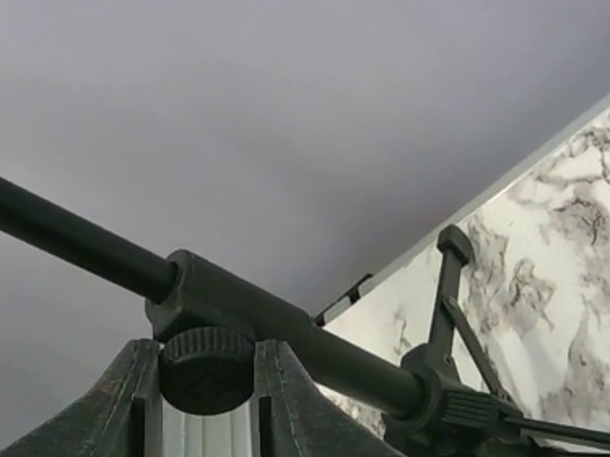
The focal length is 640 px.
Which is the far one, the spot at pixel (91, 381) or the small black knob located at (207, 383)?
spot at pixel (91, 381)
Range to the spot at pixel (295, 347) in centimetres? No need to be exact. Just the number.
16
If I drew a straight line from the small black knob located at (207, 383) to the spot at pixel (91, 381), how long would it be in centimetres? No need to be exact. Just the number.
36
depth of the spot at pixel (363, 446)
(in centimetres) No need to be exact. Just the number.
8
